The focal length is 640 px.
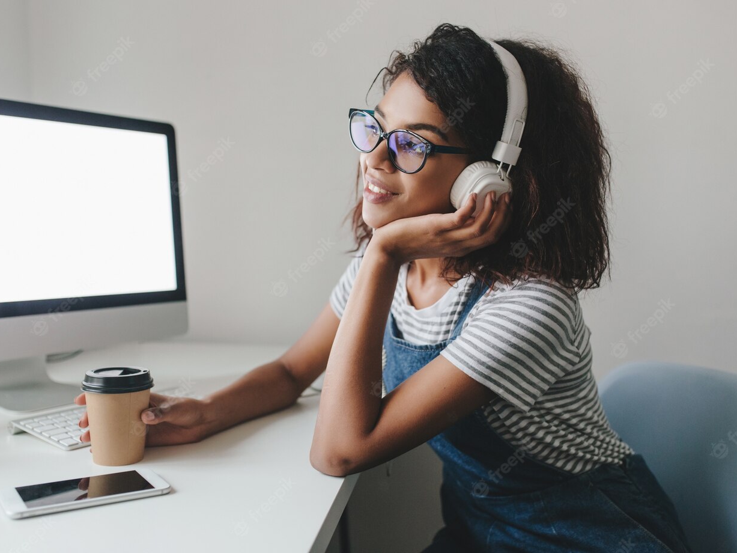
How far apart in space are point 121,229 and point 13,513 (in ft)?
2.07

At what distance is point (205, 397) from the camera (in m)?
1.04

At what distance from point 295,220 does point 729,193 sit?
1005 millimetres

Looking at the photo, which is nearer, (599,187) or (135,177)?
(599,187)

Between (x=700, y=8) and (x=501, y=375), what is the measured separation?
106 cm

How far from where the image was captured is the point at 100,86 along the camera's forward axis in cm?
172

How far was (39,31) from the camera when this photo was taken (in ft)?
5.65

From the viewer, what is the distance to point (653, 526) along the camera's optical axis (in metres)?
0.89

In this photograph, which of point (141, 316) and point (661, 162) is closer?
point (141, 316)

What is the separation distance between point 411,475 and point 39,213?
108cm

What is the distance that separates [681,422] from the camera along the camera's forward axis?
1.10 metres

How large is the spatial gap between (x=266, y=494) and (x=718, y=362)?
1165 mm

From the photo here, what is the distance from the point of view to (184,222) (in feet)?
5.63

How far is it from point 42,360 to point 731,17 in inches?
62.0

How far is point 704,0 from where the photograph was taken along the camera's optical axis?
139 centimetres

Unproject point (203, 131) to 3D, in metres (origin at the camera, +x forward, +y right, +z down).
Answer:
(1.67, -0.44, -0.38)

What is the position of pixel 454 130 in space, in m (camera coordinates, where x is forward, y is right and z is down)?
(0.90, 0.12, -0.21)

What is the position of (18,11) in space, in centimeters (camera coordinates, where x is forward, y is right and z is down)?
(169, -94, -71)

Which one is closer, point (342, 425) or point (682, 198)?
point (342, 425)

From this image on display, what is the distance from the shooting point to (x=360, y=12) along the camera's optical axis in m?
1.54

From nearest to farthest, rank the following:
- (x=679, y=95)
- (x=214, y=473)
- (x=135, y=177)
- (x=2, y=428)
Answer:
(x=214, y=473) → (x=2, y=428) → (x=135, y=177) → (x=679, y=95)

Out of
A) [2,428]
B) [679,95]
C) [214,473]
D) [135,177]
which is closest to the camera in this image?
[214,473]

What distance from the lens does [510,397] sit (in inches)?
32.0
